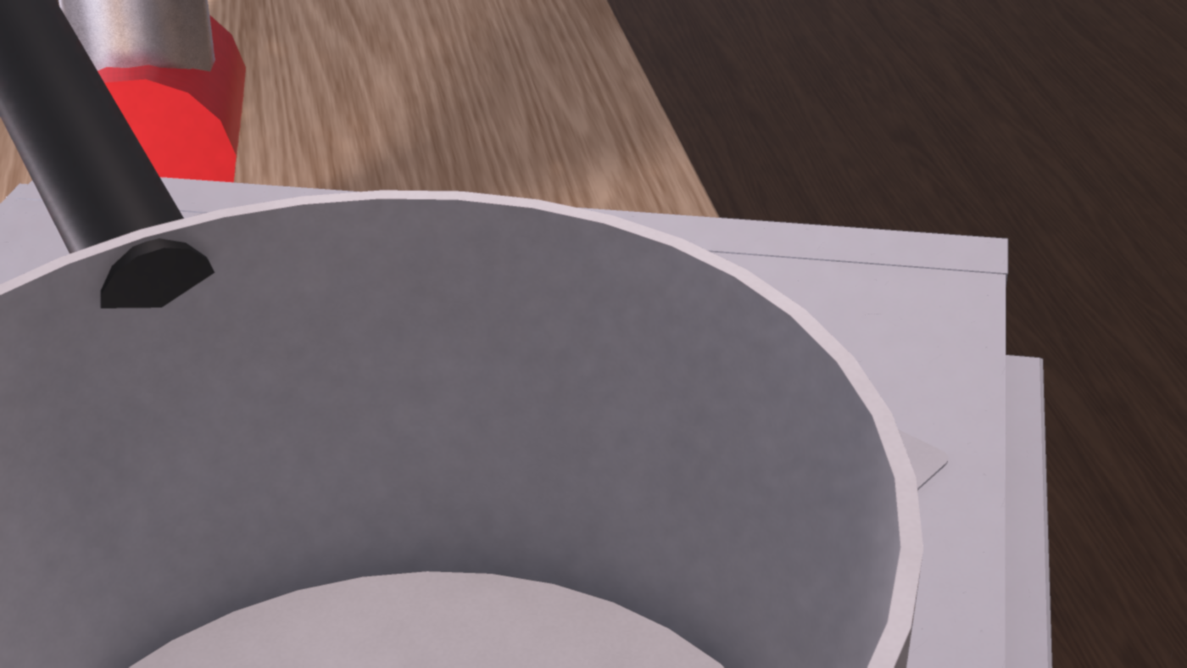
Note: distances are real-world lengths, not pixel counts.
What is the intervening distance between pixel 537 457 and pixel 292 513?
5.3 centimetres

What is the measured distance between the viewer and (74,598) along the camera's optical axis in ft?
1.035

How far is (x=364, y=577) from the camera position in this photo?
0.351 meters

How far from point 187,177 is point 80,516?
2.102 feet

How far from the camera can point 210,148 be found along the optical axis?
91.6cm

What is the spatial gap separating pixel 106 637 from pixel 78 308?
73 millimetres

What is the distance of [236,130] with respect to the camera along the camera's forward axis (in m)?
0.940

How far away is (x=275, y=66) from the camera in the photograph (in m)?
1.341

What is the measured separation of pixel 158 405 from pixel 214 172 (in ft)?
2.087

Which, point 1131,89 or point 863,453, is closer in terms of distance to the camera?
point 863,453

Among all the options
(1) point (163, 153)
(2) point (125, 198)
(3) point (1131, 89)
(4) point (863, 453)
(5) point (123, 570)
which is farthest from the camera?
(3) point (1131, 89)

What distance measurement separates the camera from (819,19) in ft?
9.428

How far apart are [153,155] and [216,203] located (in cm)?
44.9

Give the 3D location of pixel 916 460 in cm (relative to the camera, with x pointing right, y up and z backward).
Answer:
(7.5, -2.9, -38.1)

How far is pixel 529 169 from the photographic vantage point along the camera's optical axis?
1188 mm

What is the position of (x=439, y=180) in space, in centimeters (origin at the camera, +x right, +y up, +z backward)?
(-11.0, 11.0, -117.8)

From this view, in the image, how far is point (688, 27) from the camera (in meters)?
2.869

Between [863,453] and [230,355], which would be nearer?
[863,453]

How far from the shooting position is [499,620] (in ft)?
1.114

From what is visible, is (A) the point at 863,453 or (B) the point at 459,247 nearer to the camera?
(A) the point at 863,453

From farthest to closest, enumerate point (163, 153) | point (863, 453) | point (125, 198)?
1. point (163, 153)
2. point (125, 198)
3. point (863, 453)

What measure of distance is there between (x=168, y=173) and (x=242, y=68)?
0.362 feet

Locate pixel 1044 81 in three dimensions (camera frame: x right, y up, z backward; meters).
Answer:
(0.726, 0.406, -2.652)
